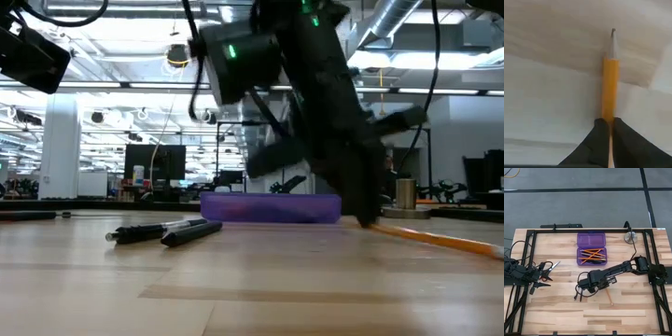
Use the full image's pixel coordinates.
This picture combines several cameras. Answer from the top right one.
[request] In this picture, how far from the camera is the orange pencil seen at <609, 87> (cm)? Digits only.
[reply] 10.7
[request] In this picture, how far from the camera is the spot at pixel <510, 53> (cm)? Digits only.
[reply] 8.9
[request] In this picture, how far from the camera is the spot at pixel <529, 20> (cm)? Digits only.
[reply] 8.7
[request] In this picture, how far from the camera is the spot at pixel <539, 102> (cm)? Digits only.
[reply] 10.1
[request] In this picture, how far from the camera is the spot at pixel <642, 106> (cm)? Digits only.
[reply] 12.3
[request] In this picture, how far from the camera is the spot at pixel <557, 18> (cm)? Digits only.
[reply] 9.0
